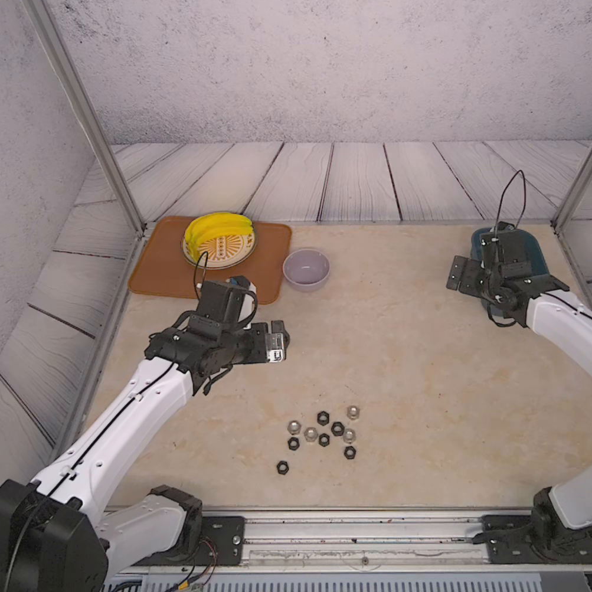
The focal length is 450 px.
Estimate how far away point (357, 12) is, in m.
0.861
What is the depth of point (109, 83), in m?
0.960
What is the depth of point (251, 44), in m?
0.904
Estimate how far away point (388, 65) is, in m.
0.936
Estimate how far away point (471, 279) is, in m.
0.829
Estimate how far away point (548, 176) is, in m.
1.159
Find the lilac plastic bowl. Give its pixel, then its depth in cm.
(304, 270), 109.0 cm
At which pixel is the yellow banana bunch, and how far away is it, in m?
(200, 228), 1.151 m
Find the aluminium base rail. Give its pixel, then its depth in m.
(438, 537), 0.757 m
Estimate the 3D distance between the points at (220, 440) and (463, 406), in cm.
48.5
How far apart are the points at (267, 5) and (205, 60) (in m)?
0.173
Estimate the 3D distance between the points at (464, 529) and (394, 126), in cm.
82.8
